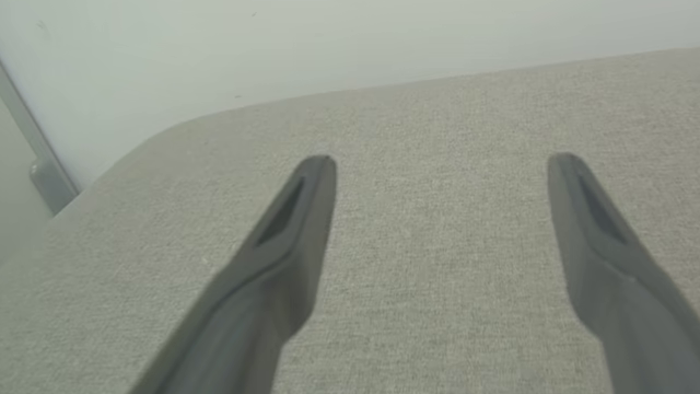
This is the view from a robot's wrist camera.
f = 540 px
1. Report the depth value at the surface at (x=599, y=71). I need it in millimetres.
419 millimetres
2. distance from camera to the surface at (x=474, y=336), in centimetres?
24.7 centimetres
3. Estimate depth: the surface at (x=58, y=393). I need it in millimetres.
306 millimetres
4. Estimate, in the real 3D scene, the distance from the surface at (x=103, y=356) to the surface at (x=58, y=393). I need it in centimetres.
2.4 centimetres
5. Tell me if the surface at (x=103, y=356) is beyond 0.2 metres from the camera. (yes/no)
yes
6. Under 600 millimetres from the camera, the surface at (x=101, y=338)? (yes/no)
yes
